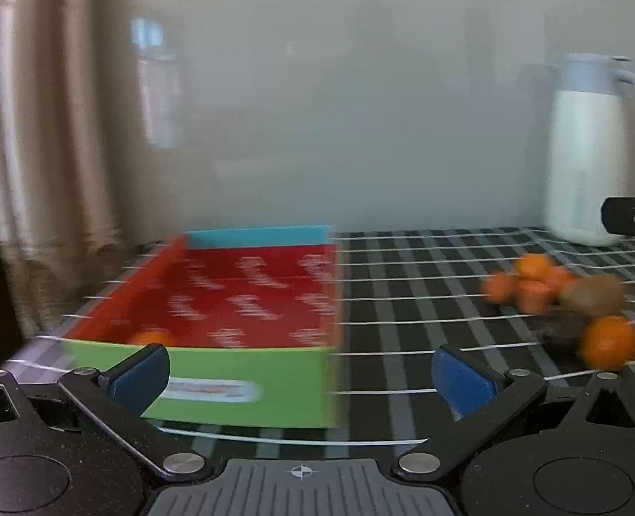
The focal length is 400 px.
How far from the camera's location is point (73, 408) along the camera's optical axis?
7.5 cm

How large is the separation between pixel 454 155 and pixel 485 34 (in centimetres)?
19.7

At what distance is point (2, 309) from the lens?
0.540 meters

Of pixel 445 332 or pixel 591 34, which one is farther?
pixel 591 34

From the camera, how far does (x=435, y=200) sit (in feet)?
1.884

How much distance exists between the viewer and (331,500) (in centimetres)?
5.3

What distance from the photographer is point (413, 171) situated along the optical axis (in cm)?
56.5

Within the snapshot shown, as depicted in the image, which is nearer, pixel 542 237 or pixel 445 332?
pixel 445 332

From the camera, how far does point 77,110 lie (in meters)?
0.510

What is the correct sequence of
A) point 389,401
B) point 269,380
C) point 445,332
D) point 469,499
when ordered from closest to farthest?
point 469,499 < point 269,380 < point 389,401 < point 445,332

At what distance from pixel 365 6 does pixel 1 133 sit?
57.3cm

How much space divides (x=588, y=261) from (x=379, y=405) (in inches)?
13.95

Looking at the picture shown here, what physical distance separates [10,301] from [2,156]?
0.256 meters

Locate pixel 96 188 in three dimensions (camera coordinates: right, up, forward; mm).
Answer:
(-348, 109, 562)

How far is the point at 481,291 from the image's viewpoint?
1.214 ft

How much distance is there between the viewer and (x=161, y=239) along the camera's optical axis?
63.7 cm

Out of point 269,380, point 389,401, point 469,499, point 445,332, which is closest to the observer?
point 469,499

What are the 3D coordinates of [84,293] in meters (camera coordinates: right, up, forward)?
(-0.384, -0.060, 0.582)

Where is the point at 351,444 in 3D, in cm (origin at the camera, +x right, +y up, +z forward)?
(1.9, -10.3, 20.5)

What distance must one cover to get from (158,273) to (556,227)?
50.1cm

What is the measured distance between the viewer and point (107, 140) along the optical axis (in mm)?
594

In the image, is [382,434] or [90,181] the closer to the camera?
[382,434]

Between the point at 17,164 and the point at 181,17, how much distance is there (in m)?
0.337
